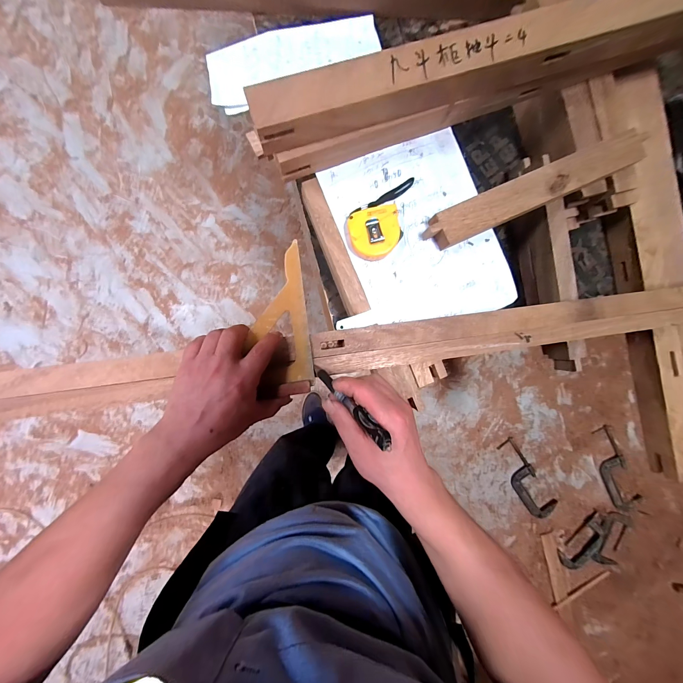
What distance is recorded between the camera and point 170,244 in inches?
46.03

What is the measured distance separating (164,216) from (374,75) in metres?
1.139

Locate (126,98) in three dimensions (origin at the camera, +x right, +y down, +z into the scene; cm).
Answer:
(-84.1, -95.0, 113.2)

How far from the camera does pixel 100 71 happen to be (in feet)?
3.674

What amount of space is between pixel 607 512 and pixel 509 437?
0.497 m

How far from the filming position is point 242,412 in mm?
296

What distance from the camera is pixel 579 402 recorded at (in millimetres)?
1255

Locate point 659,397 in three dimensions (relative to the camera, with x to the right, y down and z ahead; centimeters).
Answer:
(54.0, 9.6, 49.1)

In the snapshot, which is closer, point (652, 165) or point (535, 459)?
point (652, 165)

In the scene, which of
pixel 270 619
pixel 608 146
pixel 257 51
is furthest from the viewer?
pixel 257 51

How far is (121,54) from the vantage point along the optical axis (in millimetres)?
1126

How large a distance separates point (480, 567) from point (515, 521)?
127.4cm

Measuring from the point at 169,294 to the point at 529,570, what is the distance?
1870 mm

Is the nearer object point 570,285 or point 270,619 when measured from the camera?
point 270,619

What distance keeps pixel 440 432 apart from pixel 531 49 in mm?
1171

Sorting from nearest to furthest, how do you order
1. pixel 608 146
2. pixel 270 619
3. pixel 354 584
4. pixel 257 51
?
pixel 270 619
pixel 354 584
pixel 608 146
pixel 257 51

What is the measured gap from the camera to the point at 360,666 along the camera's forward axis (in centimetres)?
19.9

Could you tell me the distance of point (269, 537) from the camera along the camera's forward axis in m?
0.358

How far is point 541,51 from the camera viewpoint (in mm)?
331

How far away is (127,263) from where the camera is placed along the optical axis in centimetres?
115.7

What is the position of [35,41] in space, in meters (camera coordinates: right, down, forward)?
(-1.164, -1.142, 1.101)

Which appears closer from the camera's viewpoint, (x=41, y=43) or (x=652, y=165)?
(x=652, y=165)

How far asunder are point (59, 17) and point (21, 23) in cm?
13.6
